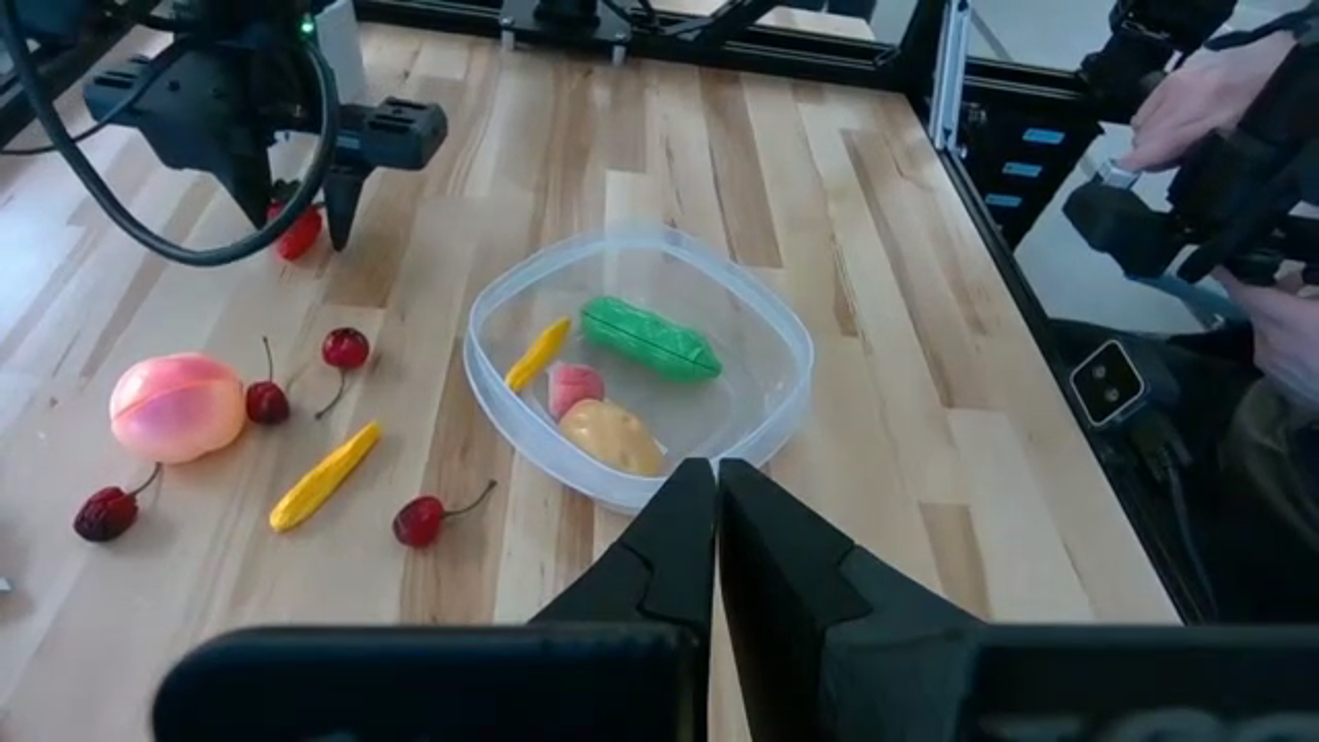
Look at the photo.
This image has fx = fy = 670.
the green pepper @ (x=650, y=341) longest dimension = 0.091 metres
straight-line distance the yellow pepper @ (x=322, y=475) to the tan potato @ (x=613, y=435) = 0.144 metres
the green pepper @ (x=650, y=341)_width = 0.032 metres
